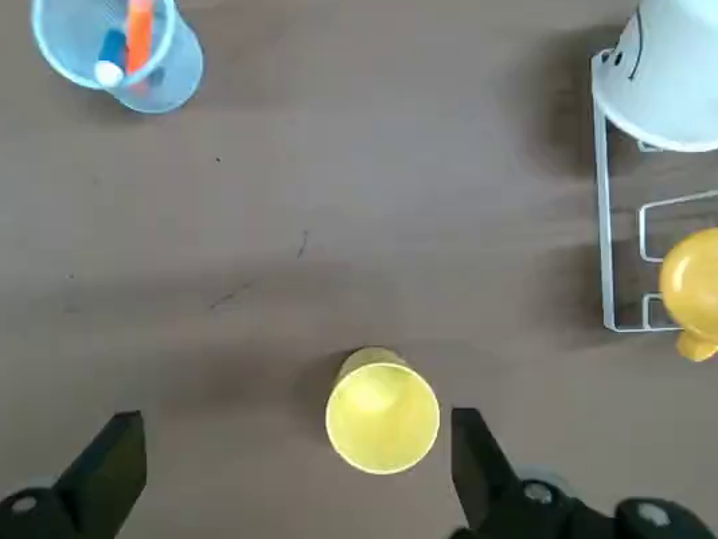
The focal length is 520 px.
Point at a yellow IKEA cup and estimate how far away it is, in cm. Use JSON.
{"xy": [382, 413], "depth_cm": 39.6}
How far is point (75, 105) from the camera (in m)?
0.42
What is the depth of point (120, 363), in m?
0.43
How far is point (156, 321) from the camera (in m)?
0.43
